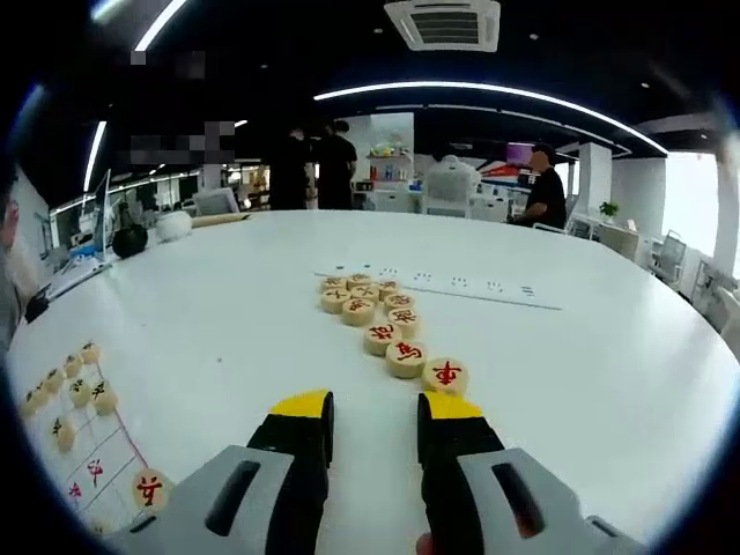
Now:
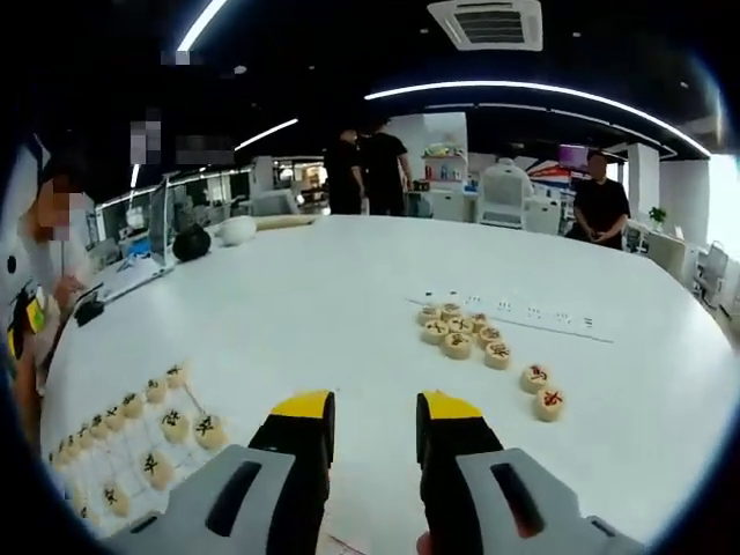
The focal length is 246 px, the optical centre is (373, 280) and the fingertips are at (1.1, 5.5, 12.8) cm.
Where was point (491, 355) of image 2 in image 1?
[394, 321]
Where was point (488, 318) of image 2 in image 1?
[399, 286]
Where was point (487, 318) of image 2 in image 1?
[398, 286]
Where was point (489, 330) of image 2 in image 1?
[398, 297]
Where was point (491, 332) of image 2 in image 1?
[400, 299]
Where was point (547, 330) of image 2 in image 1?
[477, 298]
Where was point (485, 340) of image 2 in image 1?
[390, 307]
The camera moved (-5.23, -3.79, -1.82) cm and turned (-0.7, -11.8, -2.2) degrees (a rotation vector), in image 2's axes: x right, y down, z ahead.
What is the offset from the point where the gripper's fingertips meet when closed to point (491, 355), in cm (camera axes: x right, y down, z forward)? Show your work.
In image 1: (394, 321)
Lens distortion: too large to triangulate
Estimated depth ≈ 19.3 cm
Right of the camera ≈ 10.5 cm
Down from the camera ≈ 6.7 cm
From the fingertips = (right, down, depth) - fingertips = (10.5, 6.7, 19.3) - (1.1, 5.5, 12.8) = (9.4, 1.2, 6.5) cm
Between the fingers? no
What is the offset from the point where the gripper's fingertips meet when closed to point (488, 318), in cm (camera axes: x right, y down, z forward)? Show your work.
In image 1: (399, 286)
Lens distortion: too large to triangulate
Estimated depth ≈ 26.4 cm
Right of the camera ≈ 13.5 cm
Down from the camera ≈ 4.5 cm
From the fingertips = (right, down, depth) - fingertips = (13.5, 4.5, 26.4) - (1.1, 5.5, 12.8) = (12.4, -1.0, 13.6) cm
Between the fingers? no
